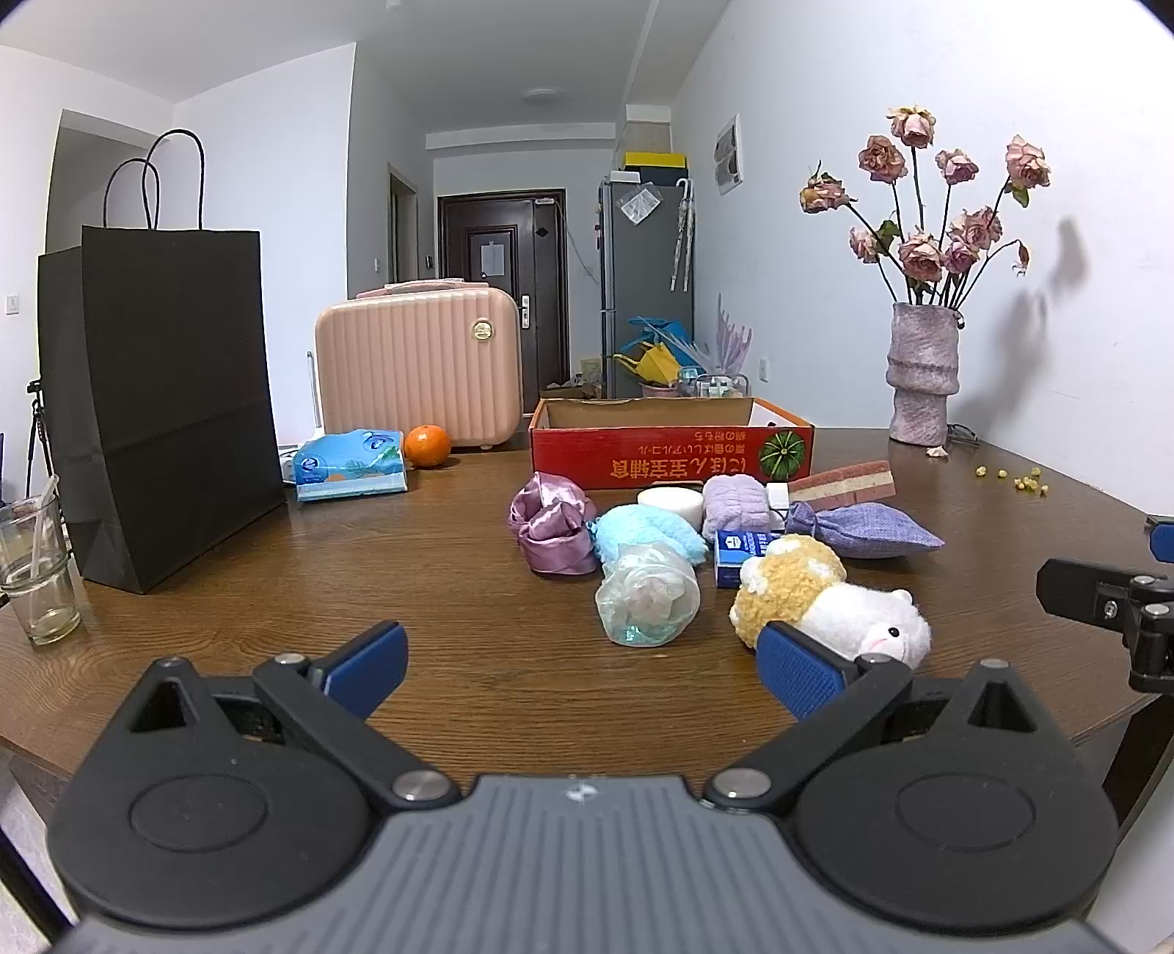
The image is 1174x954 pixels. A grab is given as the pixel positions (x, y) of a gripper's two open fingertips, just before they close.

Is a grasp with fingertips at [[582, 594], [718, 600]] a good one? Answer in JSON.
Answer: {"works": true}

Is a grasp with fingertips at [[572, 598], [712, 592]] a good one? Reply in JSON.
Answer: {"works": true}

